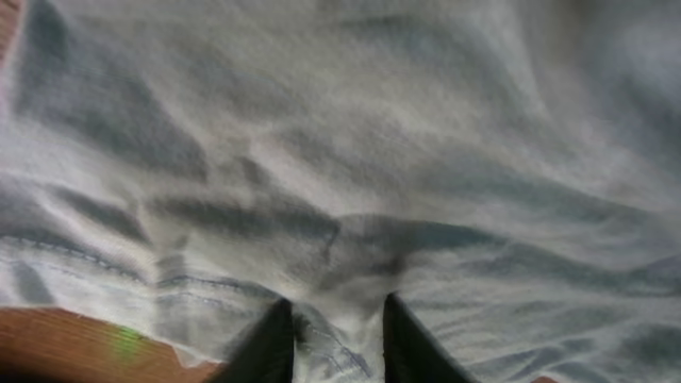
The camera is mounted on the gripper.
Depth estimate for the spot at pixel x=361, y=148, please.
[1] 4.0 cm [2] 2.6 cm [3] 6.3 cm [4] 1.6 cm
[3] 6.3 cm
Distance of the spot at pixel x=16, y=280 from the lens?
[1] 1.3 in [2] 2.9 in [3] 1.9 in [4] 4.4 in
[2] 2.9 in
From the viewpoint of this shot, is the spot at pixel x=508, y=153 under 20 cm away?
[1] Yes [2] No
[1] Yes
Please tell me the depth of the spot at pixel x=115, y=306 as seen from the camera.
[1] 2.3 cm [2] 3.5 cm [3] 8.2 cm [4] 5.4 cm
[3] 8.2 cm
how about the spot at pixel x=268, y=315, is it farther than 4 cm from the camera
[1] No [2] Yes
[2] Yes
